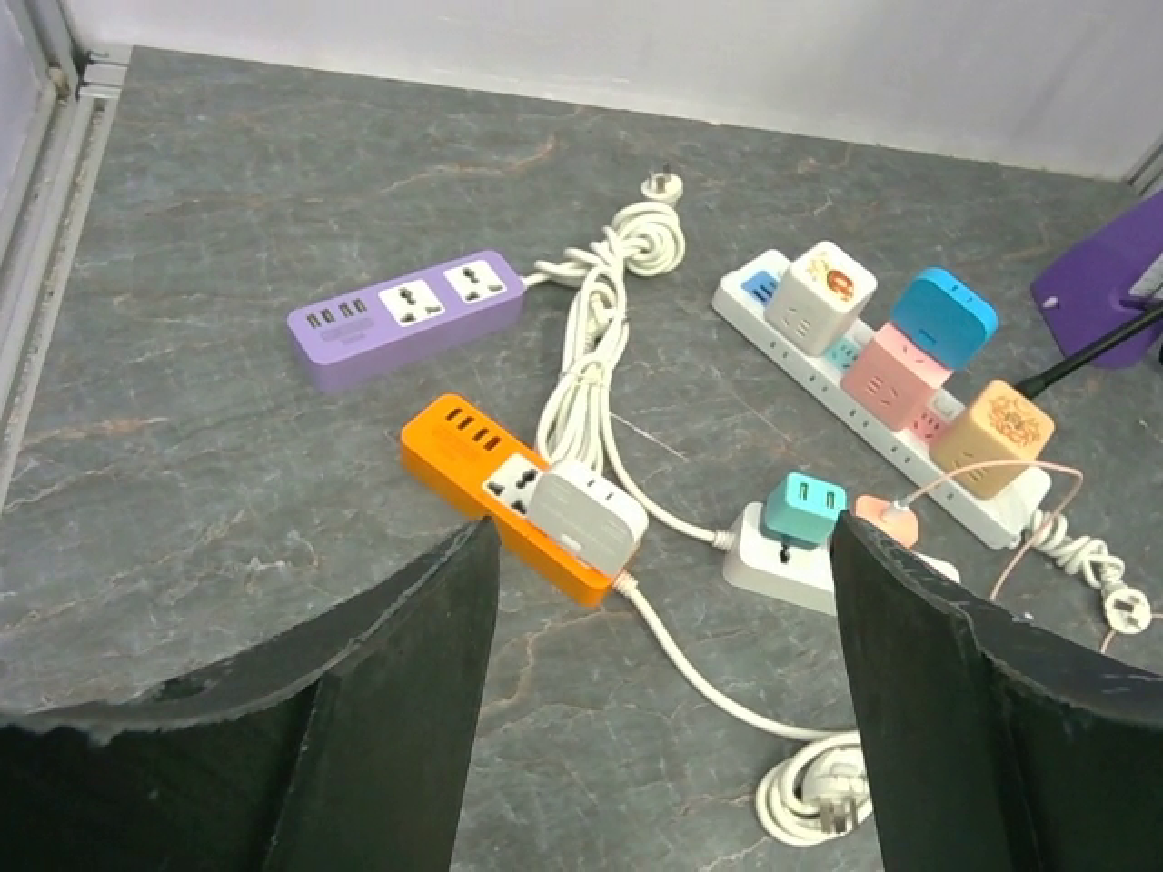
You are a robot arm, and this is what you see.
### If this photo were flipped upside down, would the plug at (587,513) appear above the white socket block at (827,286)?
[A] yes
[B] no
A

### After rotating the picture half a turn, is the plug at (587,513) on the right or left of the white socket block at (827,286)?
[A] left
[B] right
B

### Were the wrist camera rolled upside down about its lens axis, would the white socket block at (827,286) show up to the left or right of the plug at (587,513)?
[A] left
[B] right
A

